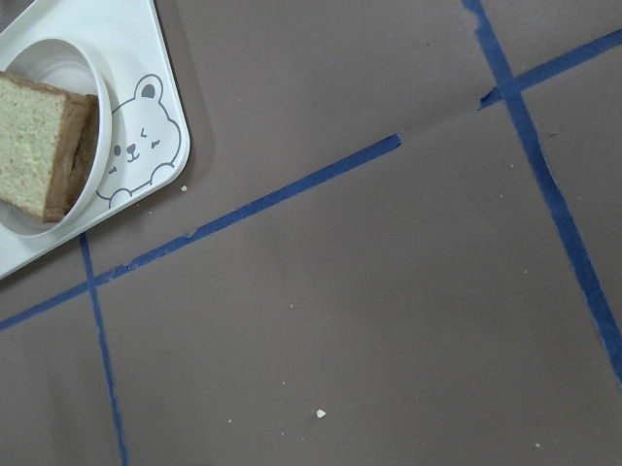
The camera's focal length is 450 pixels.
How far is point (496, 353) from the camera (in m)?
0.270
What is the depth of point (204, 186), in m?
0.380
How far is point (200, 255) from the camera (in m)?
0.377
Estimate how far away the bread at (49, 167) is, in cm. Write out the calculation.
Real size ≈ 12.5 cm
Edge pixels: (49, 85), (49, 221)
Size in the image = 221 - 85 = 136 px
Distance from the camera = focal length × real size / size in the image = 450 × 12.5 / 136 = 41.4 cm
